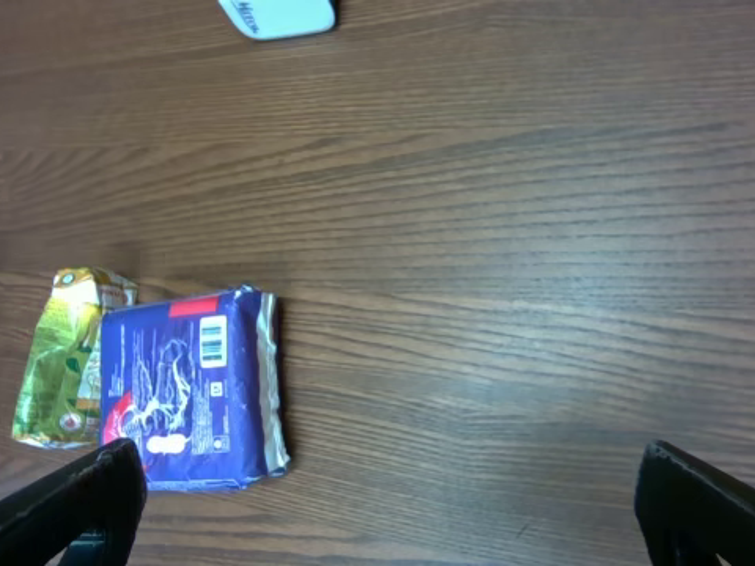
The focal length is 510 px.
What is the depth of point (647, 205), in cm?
32.1
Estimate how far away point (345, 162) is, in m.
0.39
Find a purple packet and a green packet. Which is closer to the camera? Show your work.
Purple packet: at (191, 395), depth ≈ 33.0 cm
Green packet: at (57, 414), depth ≈ 38.2 cm
Depths: 33.0 < 38.2
Closer: purple packet
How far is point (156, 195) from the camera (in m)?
0.44
